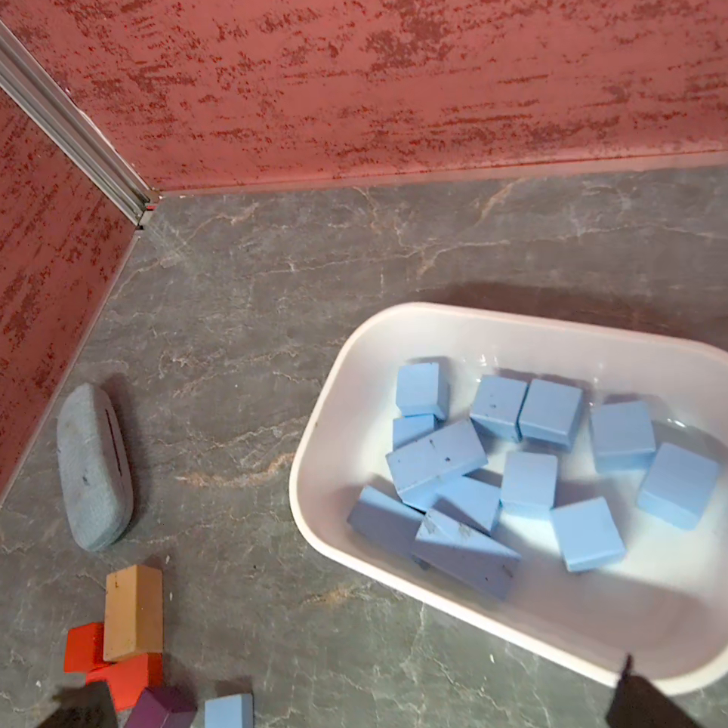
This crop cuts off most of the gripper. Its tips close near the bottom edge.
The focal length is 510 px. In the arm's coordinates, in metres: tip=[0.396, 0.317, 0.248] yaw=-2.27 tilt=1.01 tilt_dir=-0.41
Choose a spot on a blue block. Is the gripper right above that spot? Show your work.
Blue block: at (589, 542)
Going straight down, the gripper lands at: (527, 718)
Offset right in the image: about 0.047 m
Offset up in the image: about 0.078 m
Image right, in the arm's axes = (cos(yaw), sin(yaw)) = (cos(-2.27), sin(-2.27)) = (-0.644, -0.765)
Image up, in the arm's axes = (-sin(yaw), cos(yaw)) = (0.765, -0.644)
Move = offset right * image right + offset up * image up = 0.047 * (-0.644, -0.765) + 0.078 * (0.765, -0.644) = (0.029, -0.086) m
Goal = tip + move = (0.396, 0.317) + (0.029, -0.086) = (0.425, 0.231) m
Length of the move = sqrt(0.029^2 + (-0.086)^2) = 0.091 m
Lined up (within 0.02 m)? 0.091 >= 0.02, so no
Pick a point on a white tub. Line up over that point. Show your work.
White tub: at (675, 606)
Going straight down, the gripper lands at: (527, 718)
Offset right in the image: about 0.084 m
Offset up in the image: about 0.050 m
Image right, in the arm's axes = (cos(yaw), sin(yaw)) = (cos(-2.27), sin(-2.27)) = (-0.644, -0.765)
Image up, in the arm's axes = (-sin(yaw), cos(yaw)) = (0.765, -0.644)
Move = offset right * image right + offset up * image up = 0.084 * (-0.644, -0.765) + 0.050 * (0.765, -0.644) = (-0.016, -0.096) m
Goal = tip + move = (0.396, 0.317) + (-0.016, -0.096) = (0.380, 0.221) m
Length of the move = sqrt((-0.016)^2 + (-0.096)^2) = 0.097 m
Lined up before moving (within 0.02 m)? 0.097 >= 0.02, so no
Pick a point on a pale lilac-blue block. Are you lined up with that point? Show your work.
Pale lilac-blue block: at (549, 417)
Going straight down, the gripper lands at: (527, 718)
Offset right in the image: about 0.039 m
Offset up in the image: about 0.150 m
Image right, in the arm's axes = (cos(yaw), sin(yaw)) = (cos(-2.27), sin(-2.27)) = (-0.644, -0.765)
Image up, in the arm's axes = (-sin(yaw), cos(yaw)) = (0.765, -0.644)
Move = offset right * image right + offset up * image up = 0.039 * (-0.644, -0.765) + 0.150 * (0.765, -0.644) = (0.090, -0.126) m
Goal = tip + move = (0.396, 0.317) + (0.090, -0.126) = (0.486, 0.191) m
Length of the move = sqrt(0.090^2 + (-0.126)^2) = 0.155 m
Lined up (within 0.02 m)? 0.155 >= 0.02, so no
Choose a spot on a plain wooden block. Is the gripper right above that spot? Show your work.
Plain wooden block: at (136, 587)
Going straight down, the gripper lands at: (527, 718)
Offset right in the image: about -0.266 m
Offset up in the image: about 0.077 m
Image right, in the arm's axes = (cos(yaw), sin(yaw)) = (cos(-2.27), sin(-2.27)) = (-0.644, -0.765)
Image up, in the arm's axes = (-sin(yaw), cos(yaw)) = (0.765, -0.644)
Move = offset right * image right + offset up * image up = -0.266 * (-0.644, -0.765) + 0.077 * (0.765, -0.644) = (0.230, 0.154) m
Goal = tip + move = (0.396, 0.317) + (0.230, 0.154) = (0.626, 0.471) m
Length of the move = sqrt(0.230^2 + 0.154^2) = 0.277 m
Lined up (within 0.02 m)? 0.277 >= 0.02, so no
